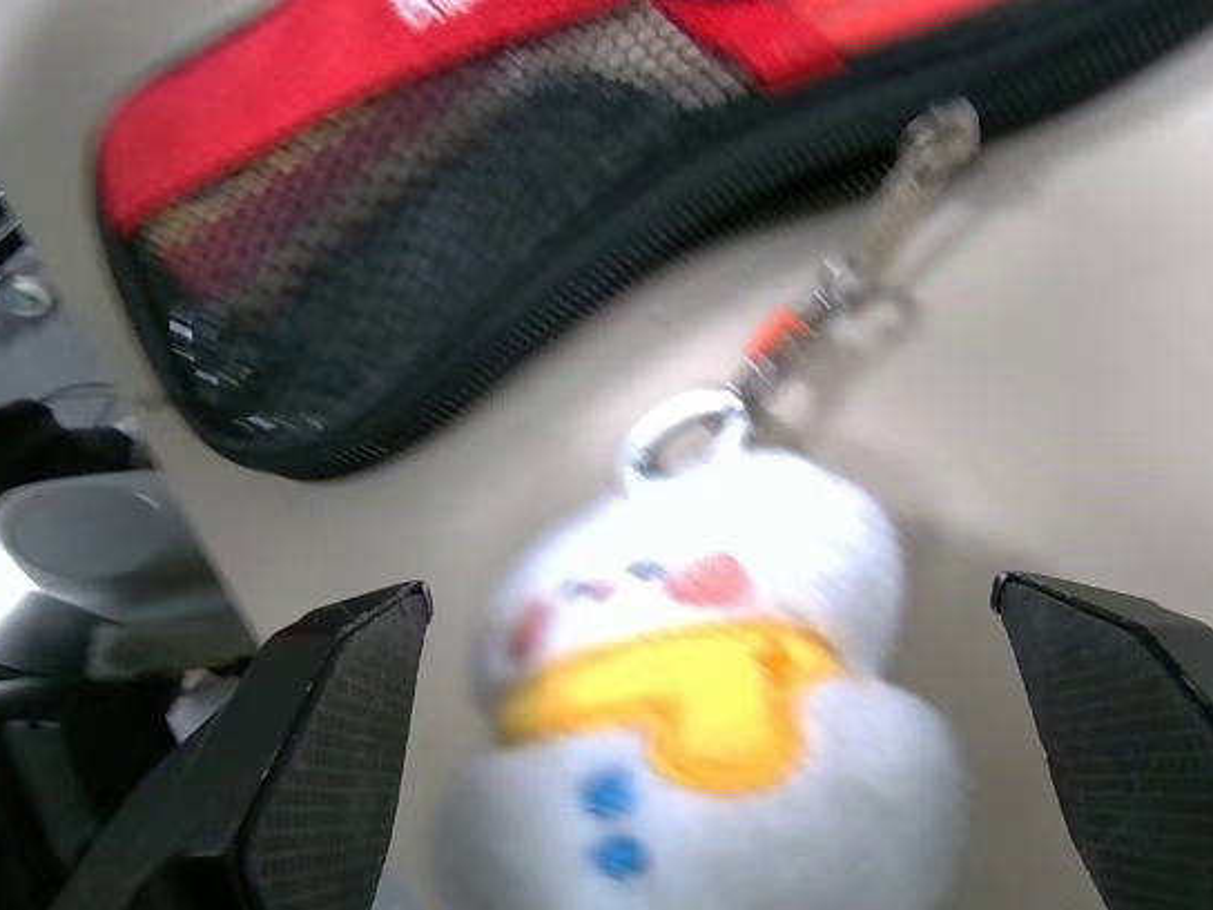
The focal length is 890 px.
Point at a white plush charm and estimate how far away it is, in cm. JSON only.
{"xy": [712, 812], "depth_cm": 8.6}
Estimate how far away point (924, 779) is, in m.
0.092
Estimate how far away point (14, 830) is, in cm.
25.9
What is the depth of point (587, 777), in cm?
9.1
